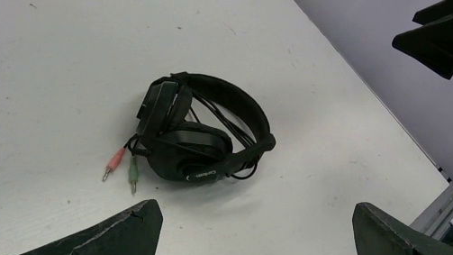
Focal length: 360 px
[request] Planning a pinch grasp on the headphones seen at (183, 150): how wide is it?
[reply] 14.9 centimeters, roughly.
